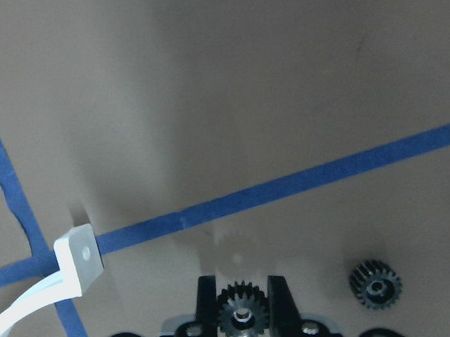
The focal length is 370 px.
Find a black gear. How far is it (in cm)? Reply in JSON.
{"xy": [376, 285], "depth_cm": 17.8}
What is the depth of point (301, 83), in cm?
16.4
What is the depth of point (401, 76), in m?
0.16
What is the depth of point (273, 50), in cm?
16.1
